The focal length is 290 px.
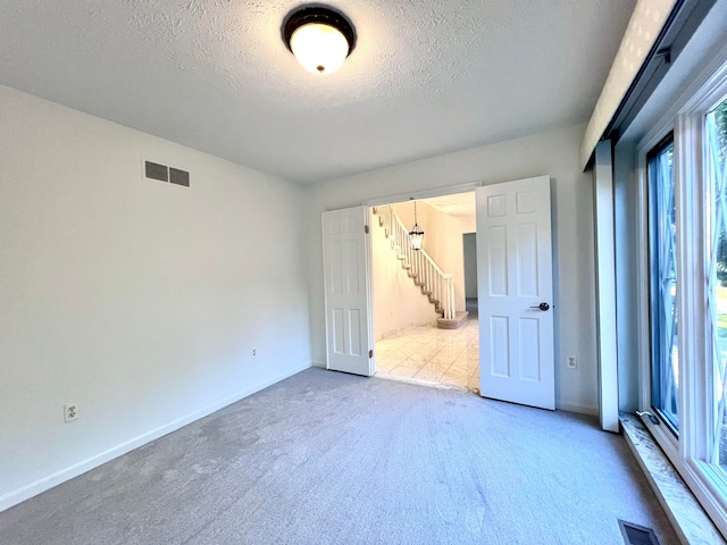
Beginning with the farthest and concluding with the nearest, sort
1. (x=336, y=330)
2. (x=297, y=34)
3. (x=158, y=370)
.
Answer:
(x=336, y=330) > (x=158, y=370) > (x=297, y=34)

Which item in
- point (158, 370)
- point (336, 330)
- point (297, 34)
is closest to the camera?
point (297, 34)

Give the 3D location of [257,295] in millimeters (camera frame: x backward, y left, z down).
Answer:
(-3303, 1197, 263)

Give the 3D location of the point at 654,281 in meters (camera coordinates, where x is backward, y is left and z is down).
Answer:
(-2.04, -2.03, 0.06)

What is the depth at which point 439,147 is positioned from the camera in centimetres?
285

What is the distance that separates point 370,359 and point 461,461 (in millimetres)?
1766

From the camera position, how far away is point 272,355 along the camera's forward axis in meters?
3.45

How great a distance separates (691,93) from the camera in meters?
1.40

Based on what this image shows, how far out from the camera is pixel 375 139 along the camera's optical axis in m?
2.62

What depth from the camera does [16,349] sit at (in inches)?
69.0

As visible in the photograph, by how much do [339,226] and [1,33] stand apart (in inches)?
109

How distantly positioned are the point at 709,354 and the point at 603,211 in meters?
1.13

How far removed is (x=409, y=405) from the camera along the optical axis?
274cm

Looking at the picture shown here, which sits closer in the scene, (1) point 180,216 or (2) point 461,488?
(2) point 461,488

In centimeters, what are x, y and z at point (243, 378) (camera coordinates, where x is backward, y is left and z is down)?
(-311, 127, 113)

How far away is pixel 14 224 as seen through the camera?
1766mm

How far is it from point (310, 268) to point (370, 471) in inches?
104

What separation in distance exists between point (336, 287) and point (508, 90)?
8.74 feet

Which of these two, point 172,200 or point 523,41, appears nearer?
point 523,41

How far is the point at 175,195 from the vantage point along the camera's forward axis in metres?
2.59

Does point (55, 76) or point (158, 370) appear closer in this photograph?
point (55, 76)

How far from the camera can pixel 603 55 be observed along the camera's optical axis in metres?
1.62

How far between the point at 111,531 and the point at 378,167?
3.47 m
